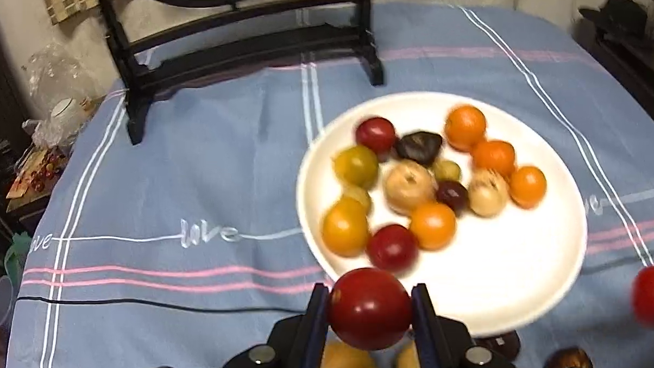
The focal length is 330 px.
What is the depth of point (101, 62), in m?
0.846
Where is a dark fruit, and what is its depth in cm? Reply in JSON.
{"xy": [369, 304], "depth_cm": 10.8}
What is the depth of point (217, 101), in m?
0.391
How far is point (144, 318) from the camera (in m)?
0.222
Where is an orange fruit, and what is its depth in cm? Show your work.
Position in the image: (466, 123)
Edge pixels: (451, 110), (477, 142)
Span in pixels = √((477 - 451)² + (142 - 110)²) = 41 px
True span ≈ 4.0 cm
Distance = focal length × true span / span in pixels = 330 × 4.0 / 41 = 32.2 cm
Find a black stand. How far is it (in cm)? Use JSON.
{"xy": [327, 39], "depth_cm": 41.9}
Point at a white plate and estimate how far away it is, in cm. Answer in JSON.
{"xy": [508, 268], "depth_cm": 25.7}
